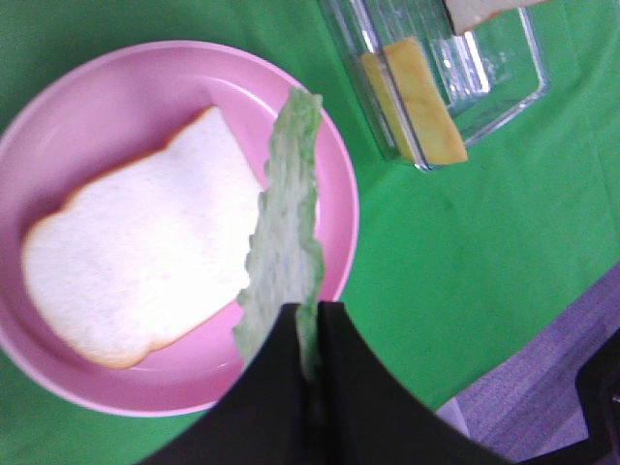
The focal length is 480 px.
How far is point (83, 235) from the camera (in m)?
0.243
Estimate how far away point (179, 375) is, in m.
0.283
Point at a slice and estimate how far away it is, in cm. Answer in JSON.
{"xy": [140, 257], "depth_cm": 25.6}
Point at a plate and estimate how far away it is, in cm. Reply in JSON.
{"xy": [112, 110], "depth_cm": 25.9}
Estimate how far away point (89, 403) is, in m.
0.246
